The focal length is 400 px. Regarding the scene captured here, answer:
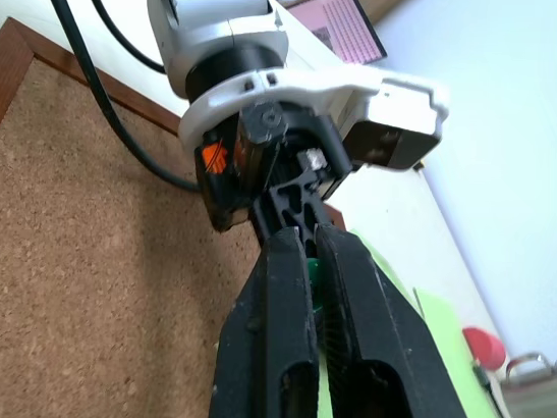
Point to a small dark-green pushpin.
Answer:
[313, 276]

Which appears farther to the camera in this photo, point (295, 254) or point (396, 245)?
point (396, 245)

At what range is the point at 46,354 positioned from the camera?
13.8 cm

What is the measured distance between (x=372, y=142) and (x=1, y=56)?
185 mm

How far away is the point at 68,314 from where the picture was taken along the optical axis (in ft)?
0.495

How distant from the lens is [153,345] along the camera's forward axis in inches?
6.74

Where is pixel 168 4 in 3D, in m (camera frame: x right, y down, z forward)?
(-0.051, -0.094, 0.180)

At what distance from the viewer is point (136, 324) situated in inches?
6.70

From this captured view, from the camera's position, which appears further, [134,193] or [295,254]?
[134,193]

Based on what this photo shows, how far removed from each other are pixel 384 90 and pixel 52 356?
0.168 meters

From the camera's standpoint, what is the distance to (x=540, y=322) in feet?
2.022

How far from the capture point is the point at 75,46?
17.9cm

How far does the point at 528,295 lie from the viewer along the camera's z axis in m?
0.632

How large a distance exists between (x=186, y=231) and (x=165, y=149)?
0.059 metres

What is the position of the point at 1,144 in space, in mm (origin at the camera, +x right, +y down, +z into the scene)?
(-117, -27, 165)

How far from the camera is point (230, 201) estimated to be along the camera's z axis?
171 millimetres

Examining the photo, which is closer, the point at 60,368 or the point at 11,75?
the point at 60,368
